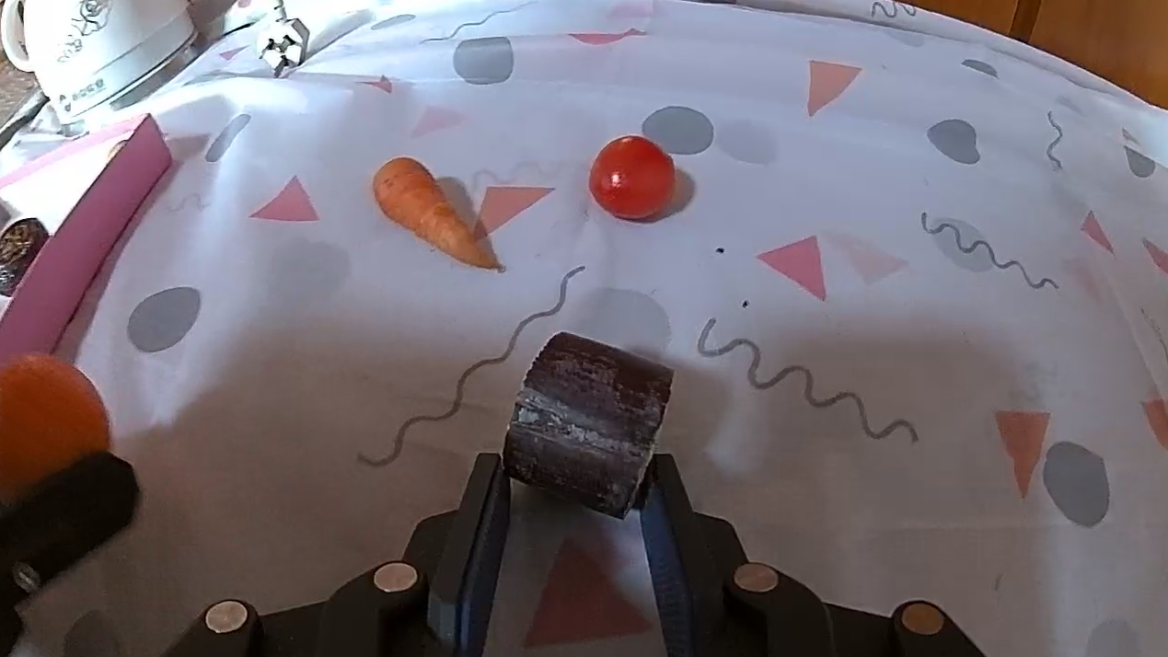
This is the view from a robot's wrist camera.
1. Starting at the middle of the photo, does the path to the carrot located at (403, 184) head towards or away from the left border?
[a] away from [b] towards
b
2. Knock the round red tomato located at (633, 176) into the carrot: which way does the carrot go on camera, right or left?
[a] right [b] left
b
